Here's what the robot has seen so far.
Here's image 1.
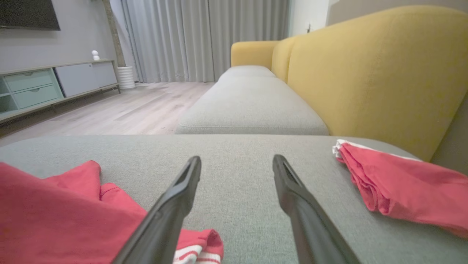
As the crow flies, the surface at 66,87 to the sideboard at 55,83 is 11 cm.
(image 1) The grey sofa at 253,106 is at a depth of 70 cm.
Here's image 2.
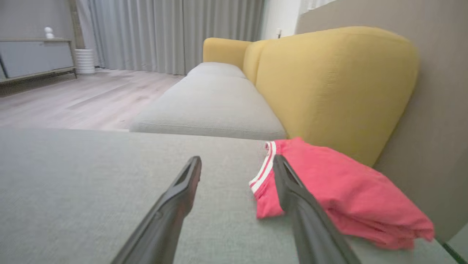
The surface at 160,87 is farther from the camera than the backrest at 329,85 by 189 cm.
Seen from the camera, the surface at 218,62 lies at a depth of 256 cm.
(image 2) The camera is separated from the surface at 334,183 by 24 cm.
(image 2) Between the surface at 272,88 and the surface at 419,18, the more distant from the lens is the surface at 272,88.
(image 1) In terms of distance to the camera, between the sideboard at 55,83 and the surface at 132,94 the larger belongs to the surface at 132,94.
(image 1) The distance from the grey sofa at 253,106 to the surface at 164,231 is 67 cm.
